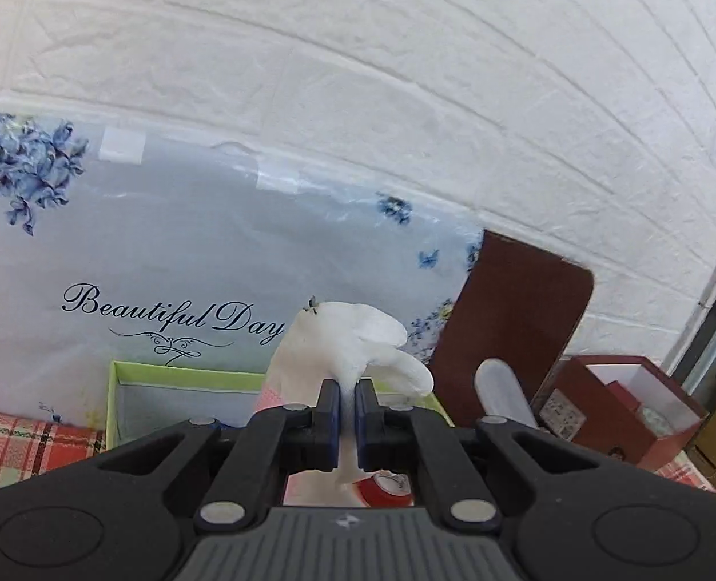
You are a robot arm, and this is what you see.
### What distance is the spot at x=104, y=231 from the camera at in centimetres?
24.3

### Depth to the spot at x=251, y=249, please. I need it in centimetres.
28.9

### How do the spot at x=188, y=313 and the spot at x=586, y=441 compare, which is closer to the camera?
spot at x=188, y=313

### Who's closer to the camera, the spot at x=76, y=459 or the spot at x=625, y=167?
spot at x=76, y=459

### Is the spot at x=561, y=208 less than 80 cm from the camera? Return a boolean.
true

